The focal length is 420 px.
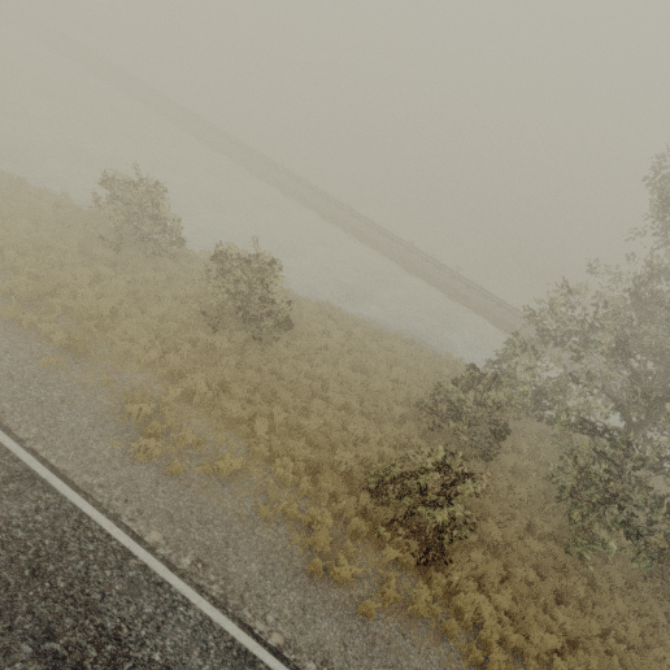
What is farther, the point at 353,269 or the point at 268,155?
the point at 268,155

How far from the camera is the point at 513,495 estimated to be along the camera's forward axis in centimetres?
1414

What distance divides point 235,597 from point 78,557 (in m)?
2.82

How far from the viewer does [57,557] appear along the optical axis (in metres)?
7.08

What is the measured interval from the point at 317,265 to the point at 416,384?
10.8 m

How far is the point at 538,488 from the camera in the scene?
49.0 feet

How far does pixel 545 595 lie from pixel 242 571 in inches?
326

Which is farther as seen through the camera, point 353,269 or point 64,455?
point 353,269

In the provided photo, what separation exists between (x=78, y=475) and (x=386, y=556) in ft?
22.7

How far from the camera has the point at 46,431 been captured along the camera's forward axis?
9.00m

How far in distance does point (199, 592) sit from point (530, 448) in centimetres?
1345

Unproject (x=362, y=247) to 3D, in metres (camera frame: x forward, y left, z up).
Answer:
(32.93, -2.28, 6.98)

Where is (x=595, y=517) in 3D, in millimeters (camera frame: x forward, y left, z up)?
(10532, -6734, -4703)

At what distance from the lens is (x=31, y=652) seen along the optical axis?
6.00 m

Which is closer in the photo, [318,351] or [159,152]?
[318,351]

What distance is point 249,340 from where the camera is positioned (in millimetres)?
14977

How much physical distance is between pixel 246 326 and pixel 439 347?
479 inches

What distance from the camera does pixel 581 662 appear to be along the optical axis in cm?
978

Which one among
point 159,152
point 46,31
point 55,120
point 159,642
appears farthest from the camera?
point 46,31

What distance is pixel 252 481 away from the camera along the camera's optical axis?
10189mm

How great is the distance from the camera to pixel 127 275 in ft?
47.7

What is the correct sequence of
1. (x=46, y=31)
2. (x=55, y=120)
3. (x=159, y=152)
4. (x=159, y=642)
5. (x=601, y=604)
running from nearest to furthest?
(x=159, y=642)
(x=601, y=604)
(x=55, y=120)
(x=159, y=152)
(x=46, y=31)
